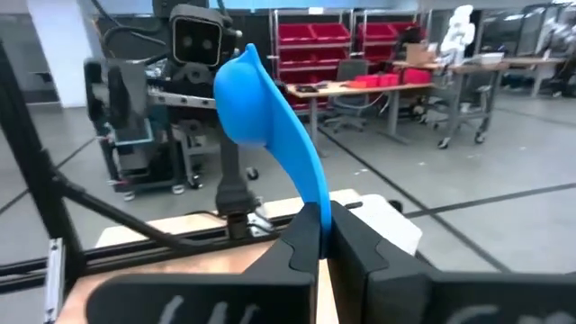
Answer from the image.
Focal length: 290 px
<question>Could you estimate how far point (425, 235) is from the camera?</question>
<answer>Around 2.055 metres</answer>
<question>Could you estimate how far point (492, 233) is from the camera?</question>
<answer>Around 2.058 metres</answer>
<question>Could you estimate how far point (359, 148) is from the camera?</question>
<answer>Around 3.684 metres</answer>
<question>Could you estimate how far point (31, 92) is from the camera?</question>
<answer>Around 4.787 metres</answer>
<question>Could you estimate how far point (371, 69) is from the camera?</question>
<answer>Around 4.551 metres</answer>
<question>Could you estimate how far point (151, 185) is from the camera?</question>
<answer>Around 2.640 metres</answer>
